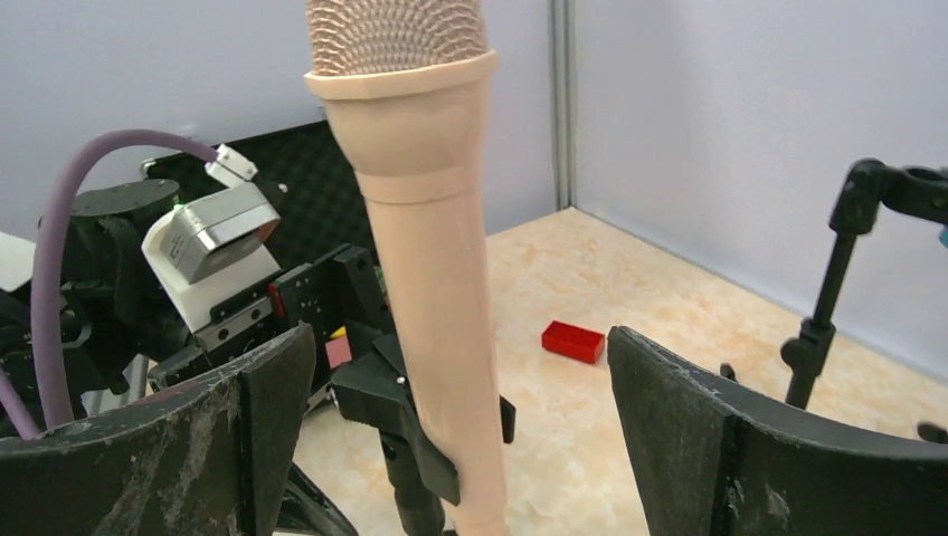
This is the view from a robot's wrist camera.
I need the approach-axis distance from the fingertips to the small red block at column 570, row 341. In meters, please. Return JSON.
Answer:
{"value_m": 0.206}
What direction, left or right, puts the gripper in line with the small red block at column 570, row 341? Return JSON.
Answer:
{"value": "right"}
